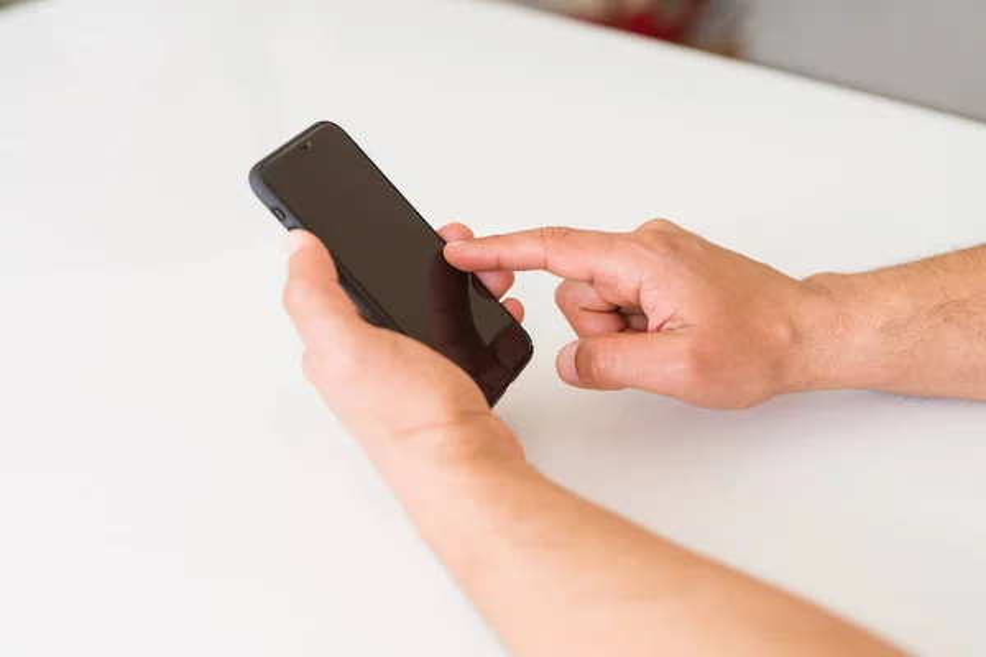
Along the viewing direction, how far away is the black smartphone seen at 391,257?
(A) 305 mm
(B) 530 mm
(B) 530 mm
